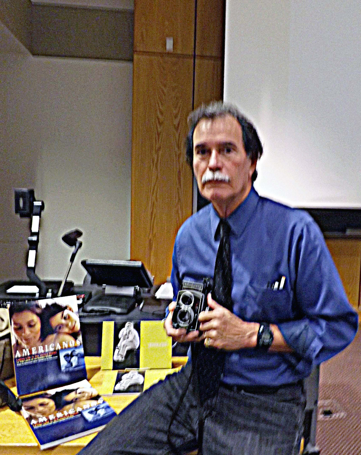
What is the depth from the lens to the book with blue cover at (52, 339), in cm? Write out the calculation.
Edges: (40, 299), (52, 387)
Physical size parallel to the image plane ≈ 29.6 cm
Apparent size = √((52 - 40)² + (387 - 299)²) = 89 px
Focal length ≈ 340 px
Depth = focal length × physical size / apparent size = 340 × 29.6 / 89 = 113.1 cm
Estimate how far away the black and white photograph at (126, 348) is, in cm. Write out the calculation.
Edges: (127, 321), (125, 367)
Physical size parallel to the image plane ≈ 16.6 cm
Apparent size = √((127 - 125)² + (367 - 321)²) = 46 px
Depth = focal length × physical size / apparent size = 340 × 16.6 / 46 = 122.7 cm
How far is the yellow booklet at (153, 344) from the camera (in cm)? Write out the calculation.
Edges: (155, 320), (155, 368)
Physical size parallel to the image plane ≈ 17.3 cm
Apparent size = 368 - 320 = 48 px
Depth = focal length × physical size / apparent size = 340 × 17.3 / 48 = 122.5 cm
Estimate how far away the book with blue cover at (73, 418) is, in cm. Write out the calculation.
Edges: (30, 428), (107, 402)
Physical size parallel to the image plane ≈ 24.1 cm
Apparent size = √((107 - 30)² + (428 - 402)²) = 81 px
Depth = focal length × physical size / apparent size = 340 × 24.1 / 81 = 101.2 cm
